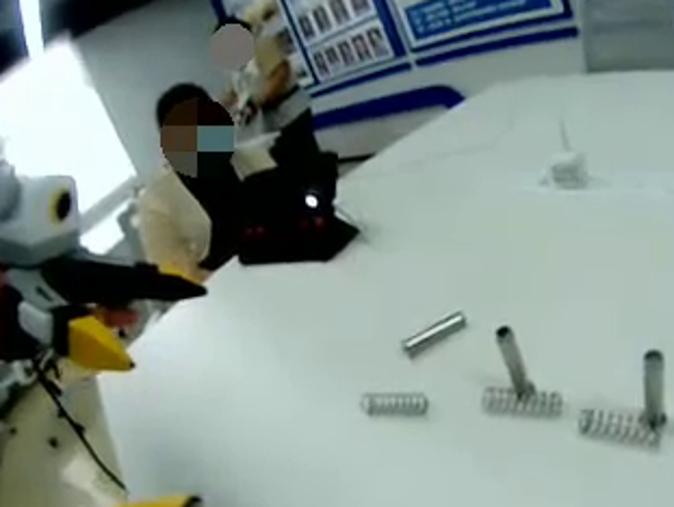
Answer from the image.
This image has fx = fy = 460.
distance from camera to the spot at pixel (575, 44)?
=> 188.2 cm
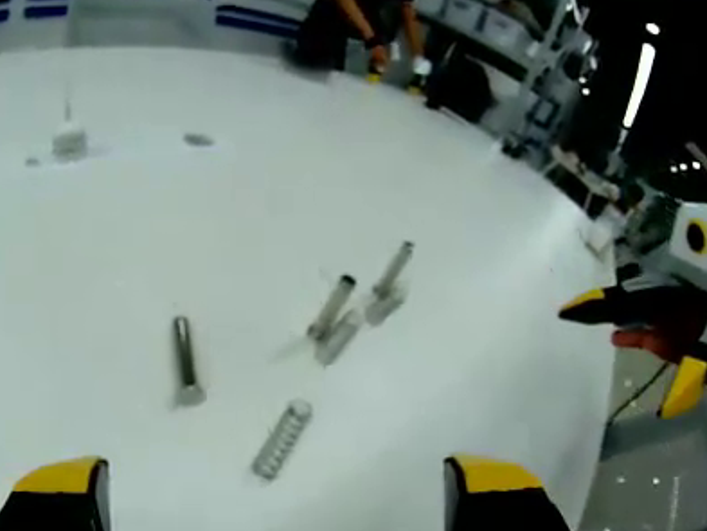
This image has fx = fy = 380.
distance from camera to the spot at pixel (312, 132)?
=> 61.9 cm
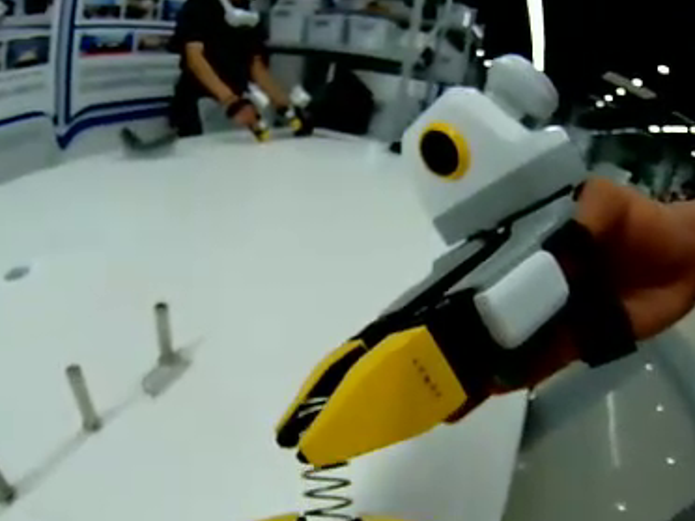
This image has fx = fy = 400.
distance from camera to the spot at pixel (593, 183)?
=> 15.4 cm
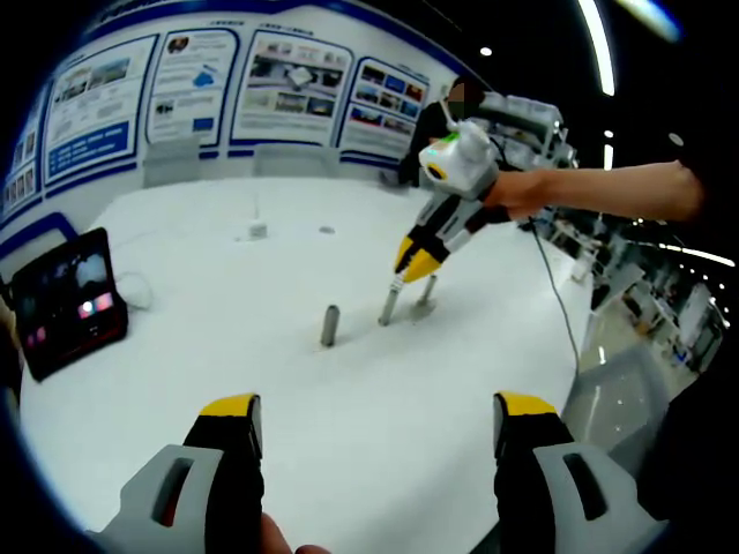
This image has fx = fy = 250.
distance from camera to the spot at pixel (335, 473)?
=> 16.2 cm
